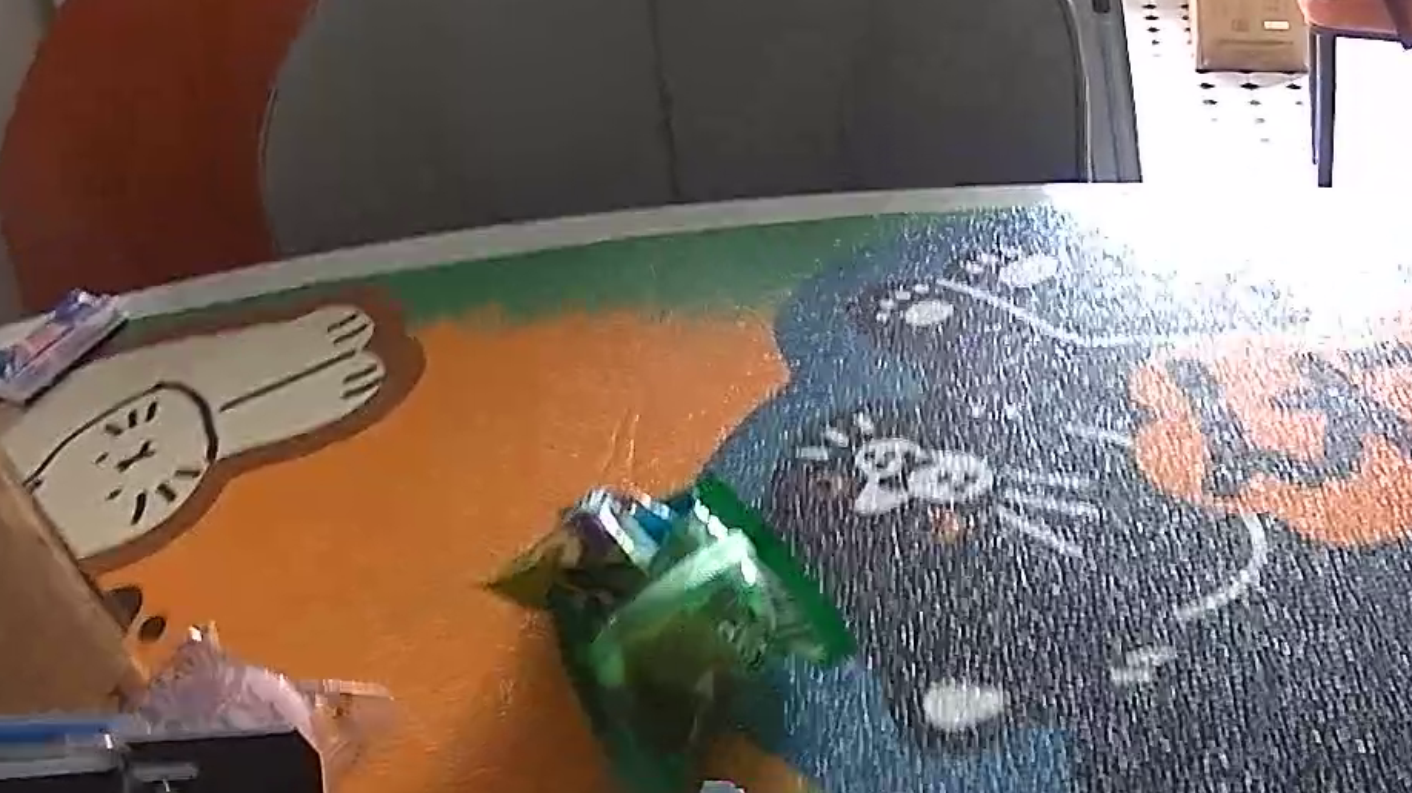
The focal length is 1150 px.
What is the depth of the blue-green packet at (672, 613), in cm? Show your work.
True size ~ 5.4 cm
Edge pixels: (577, 698), (768, 529)
Size in the image = sqrt((768 - 577)**2 + (698 - 529)**2) = 255 px
Distance from the camera = focal length * true size / size in the image = 1150 * 5.4 / 255 = 24.4 cm
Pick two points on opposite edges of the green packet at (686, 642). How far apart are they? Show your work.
True size ~ 6.2 cm
Edge pixels: (570, 507), (750, 715)
Size in the image = sqrt((750 - 570)**2 + (715 - 507)**2) = 275 px
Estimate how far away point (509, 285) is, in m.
0.432
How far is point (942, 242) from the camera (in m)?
0.391
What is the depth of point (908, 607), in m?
0.267
